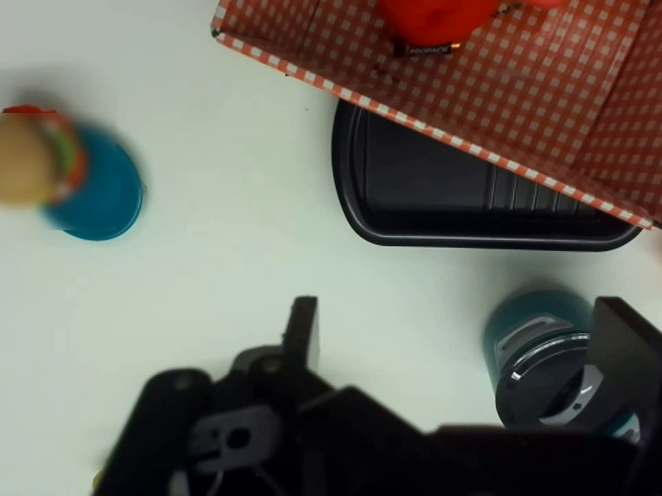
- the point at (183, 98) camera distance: 415 mm
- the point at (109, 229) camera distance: 454 mm
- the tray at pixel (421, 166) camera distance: 412 mm
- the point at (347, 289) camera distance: 465 mm
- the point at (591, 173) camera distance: 327 mm
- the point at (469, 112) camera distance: 350 mm
